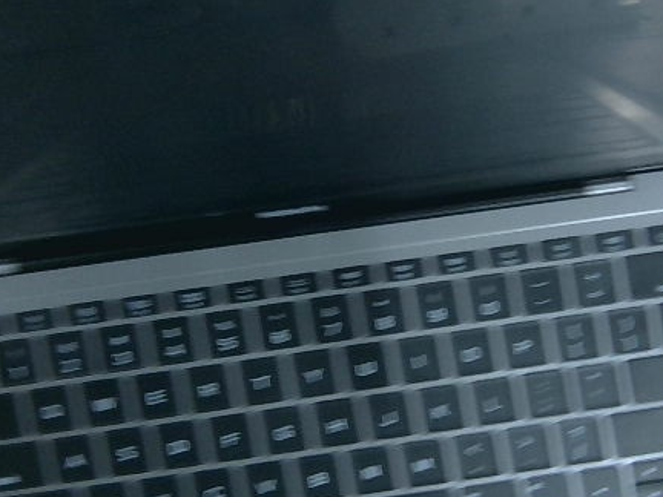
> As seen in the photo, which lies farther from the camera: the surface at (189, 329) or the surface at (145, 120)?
The surface at (189, 329).
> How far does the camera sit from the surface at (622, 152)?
Approximately 23.8 cm.
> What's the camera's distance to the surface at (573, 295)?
Approximately 23.9 cm.
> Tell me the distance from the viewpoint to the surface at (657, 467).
Approximately 24.5 cm.
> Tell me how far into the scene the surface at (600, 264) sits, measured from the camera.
Approximately 24.3 cm.
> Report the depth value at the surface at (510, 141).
Approximately 22.4 cm.
